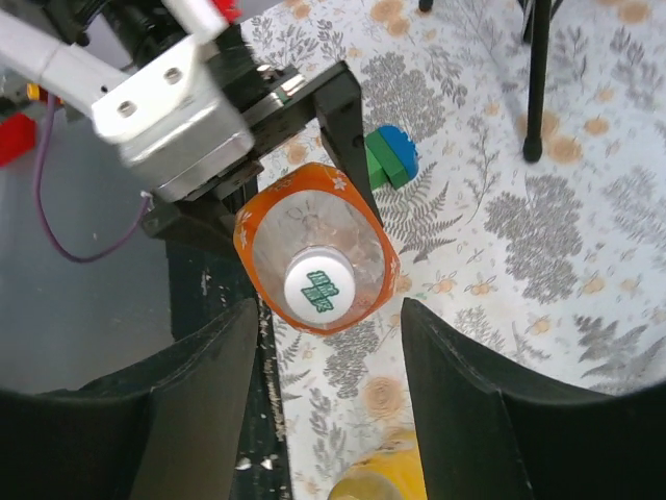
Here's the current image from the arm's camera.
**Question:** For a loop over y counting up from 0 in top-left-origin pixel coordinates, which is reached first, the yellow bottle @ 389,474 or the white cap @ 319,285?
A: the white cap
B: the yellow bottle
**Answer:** A

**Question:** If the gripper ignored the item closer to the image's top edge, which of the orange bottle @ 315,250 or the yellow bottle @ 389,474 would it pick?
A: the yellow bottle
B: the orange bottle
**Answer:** A

